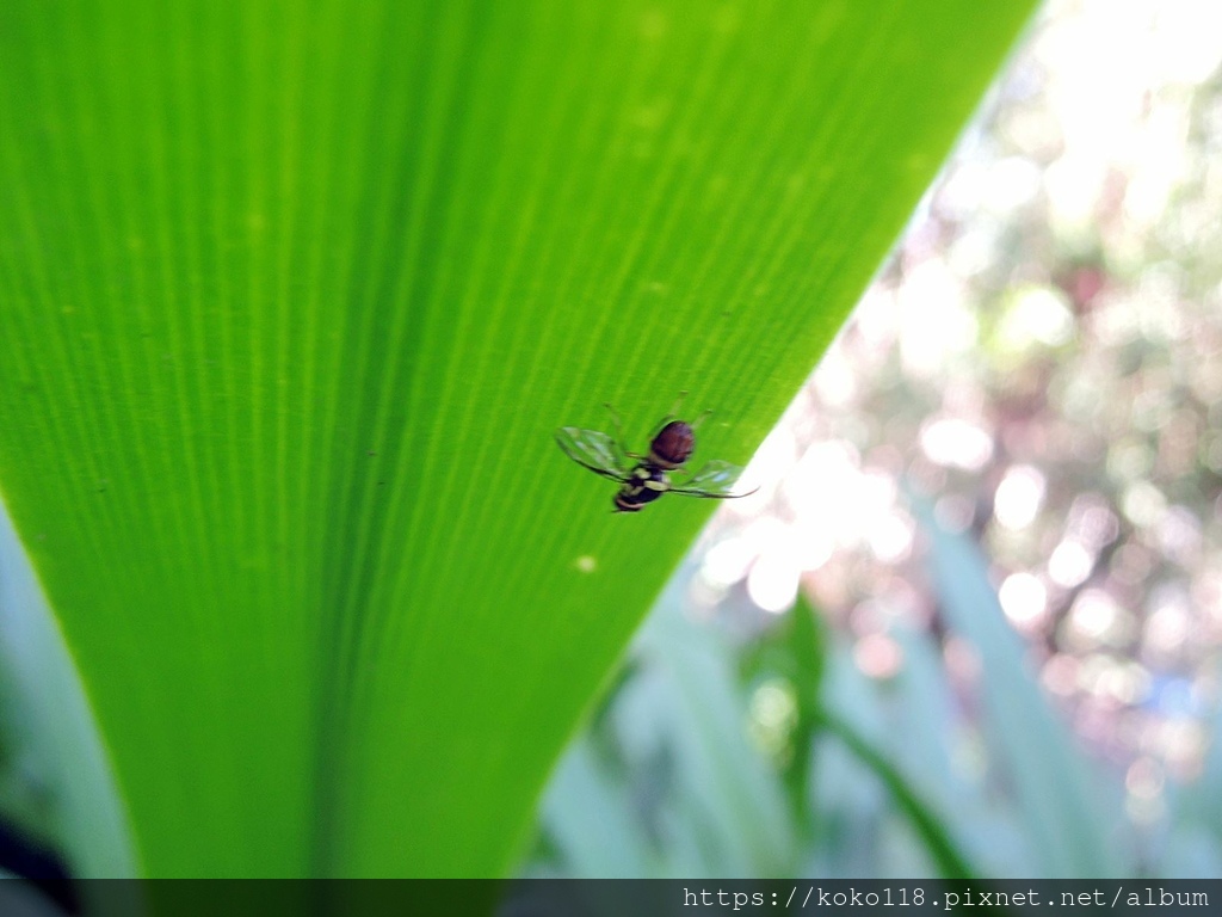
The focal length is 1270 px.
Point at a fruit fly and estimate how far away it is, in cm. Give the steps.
Location: (649, 466)
Opposite edges: (556, 442), (757, 488)
Size in pixels = sqrt((757 - 556)^2 + (488 - 442)^2) = 206 px
True size ≈ 1.2 cm
Distance = focal length * true size / size in pixels = 1270 * 1.2 / 206 = 7.4 cm
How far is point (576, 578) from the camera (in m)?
0.08
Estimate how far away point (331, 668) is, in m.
0.08
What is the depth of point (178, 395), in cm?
6.4
